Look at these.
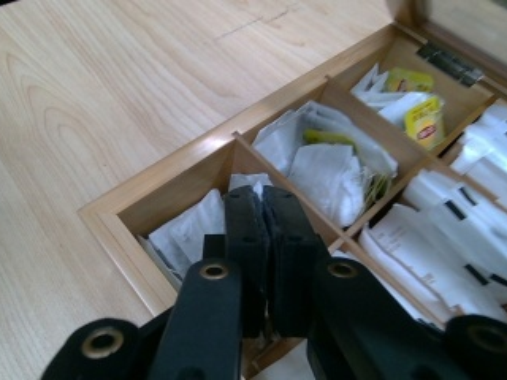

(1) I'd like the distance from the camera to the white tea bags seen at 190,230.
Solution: around 15.9 centimetres
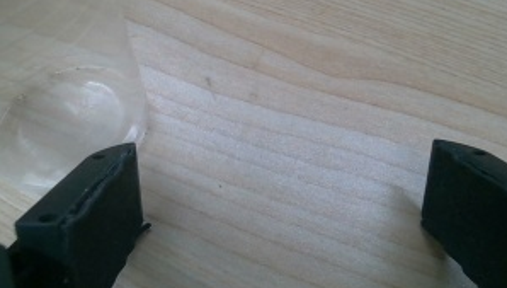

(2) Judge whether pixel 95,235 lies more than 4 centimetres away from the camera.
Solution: yes
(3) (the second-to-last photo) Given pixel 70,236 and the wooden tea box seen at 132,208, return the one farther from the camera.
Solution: pixel 70,236
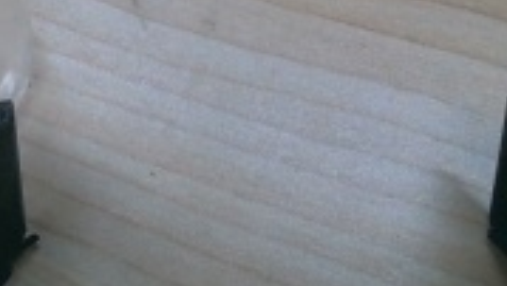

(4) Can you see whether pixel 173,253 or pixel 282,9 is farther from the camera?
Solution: pixel 282,9
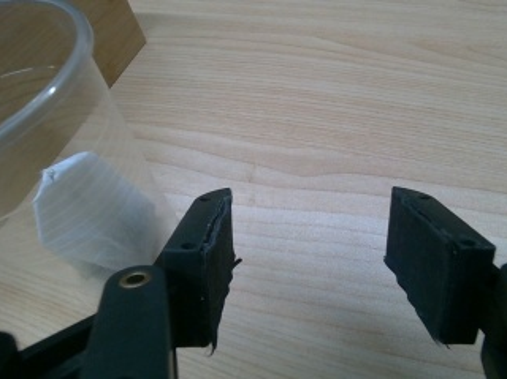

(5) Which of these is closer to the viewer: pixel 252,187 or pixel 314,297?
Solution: pixel 314,297
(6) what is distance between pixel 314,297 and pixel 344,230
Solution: around 3.3 centimetres
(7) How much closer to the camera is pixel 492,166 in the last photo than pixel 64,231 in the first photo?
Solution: 5.3 centimetres
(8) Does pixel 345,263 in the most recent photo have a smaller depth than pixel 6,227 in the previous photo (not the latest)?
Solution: no
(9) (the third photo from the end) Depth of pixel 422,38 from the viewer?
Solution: around 13.6 centimetres
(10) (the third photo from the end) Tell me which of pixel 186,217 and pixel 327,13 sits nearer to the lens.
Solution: pixel 186,217
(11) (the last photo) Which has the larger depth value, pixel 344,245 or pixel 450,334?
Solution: pixel 344,245
